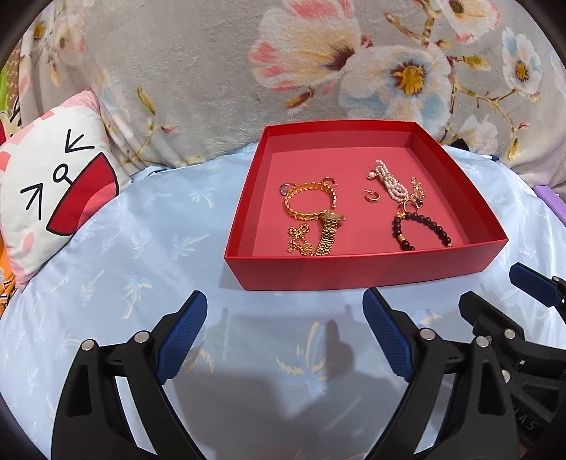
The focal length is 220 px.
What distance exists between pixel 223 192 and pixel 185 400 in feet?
0.822

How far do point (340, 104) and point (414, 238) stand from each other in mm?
262

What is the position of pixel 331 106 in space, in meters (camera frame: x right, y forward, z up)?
(0.083, 0.326, 0.212)

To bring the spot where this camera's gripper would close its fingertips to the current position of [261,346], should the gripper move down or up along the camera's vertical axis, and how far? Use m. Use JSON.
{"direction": "down", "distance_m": 0.048}

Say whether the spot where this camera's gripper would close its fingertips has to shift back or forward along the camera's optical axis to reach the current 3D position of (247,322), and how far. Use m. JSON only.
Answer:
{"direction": "forward", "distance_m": 0.022}

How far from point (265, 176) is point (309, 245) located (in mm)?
124

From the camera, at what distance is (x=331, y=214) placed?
0.211 m

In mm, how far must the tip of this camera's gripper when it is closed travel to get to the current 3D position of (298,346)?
47

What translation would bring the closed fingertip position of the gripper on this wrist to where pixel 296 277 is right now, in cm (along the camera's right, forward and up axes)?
(1.0, 2.3, 0.0)

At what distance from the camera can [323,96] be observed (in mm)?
311

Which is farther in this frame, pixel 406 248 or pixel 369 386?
pixel 406 248

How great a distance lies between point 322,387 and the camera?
0.109 metres

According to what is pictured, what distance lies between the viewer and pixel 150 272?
0.198 m

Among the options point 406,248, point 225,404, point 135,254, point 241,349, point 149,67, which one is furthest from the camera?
point 149,67

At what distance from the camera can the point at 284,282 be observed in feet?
0.526

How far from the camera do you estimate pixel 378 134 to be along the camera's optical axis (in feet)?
0.958

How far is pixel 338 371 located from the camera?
0.382ft

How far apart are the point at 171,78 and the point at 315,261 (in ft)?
1.266

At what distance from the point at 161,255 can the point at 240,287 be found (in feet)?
0.353

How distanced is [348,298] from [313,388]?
0.075 metres

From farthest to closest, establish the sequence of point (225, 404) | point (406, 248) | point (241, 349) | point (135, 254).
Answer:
point (135, 254), point (406, 248), point (241, 349), point (225, 404)

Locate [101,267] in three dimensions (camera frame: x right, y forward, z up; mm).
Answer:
(-238, 208, -50)

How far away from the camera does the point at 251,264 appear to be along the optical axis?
0.145 m

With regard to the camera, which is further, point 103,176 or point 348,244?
point 103,176

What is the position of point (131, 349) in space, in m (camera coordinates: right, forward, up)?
(-0.055, 0.056, -0.044)

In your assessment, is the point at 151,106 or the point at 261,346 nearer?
the point at 261,346

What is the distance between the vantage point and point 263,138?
0.282 m
